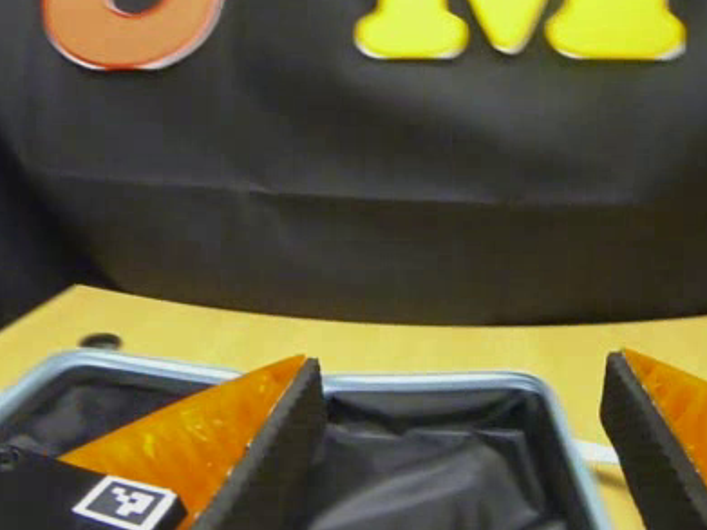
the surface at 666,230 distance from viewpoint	22 in
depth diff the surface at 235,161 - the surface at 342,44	4 in
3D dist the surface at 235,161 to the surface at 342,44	8 in
